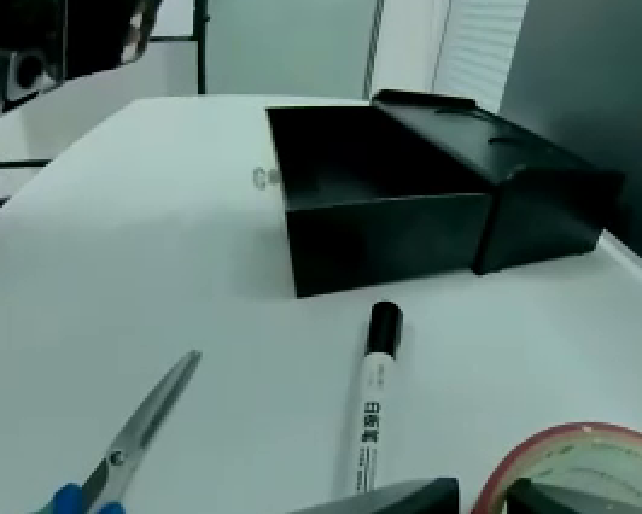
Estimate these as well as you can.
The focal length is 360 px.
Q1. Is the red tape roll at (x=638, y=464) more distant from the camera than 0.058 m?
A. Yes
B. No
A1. A. Yes

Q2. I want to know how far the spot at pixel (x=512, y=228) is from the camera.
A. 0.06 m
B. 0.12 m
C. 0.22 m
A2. C. 0.22 m

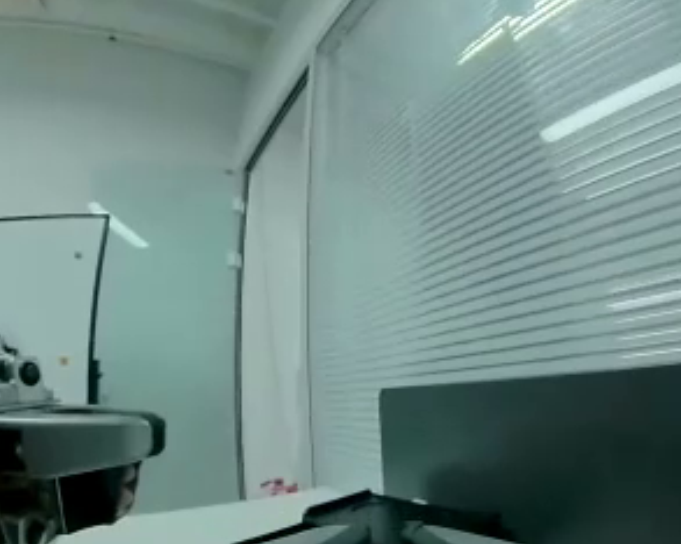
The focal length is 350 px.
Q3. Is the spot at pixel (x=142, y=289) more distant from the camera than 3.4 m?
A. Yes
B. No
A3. B. No

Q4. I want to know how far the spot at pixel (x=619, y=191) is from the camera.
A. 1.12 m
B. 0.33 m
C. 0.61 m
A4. B. 0.33 m

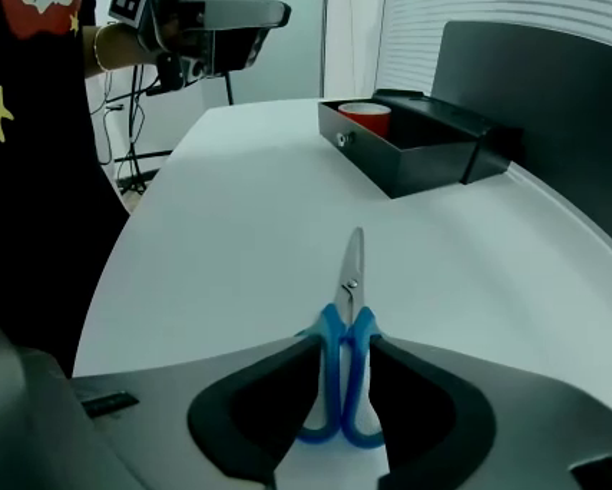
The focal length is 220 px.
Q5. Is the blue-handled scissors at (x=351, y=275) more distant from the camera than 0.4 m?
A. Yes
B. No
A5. B. No

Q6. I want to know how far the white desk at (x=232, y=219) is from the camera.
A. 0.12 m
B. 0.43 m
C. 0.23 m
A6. C. 0.23 m

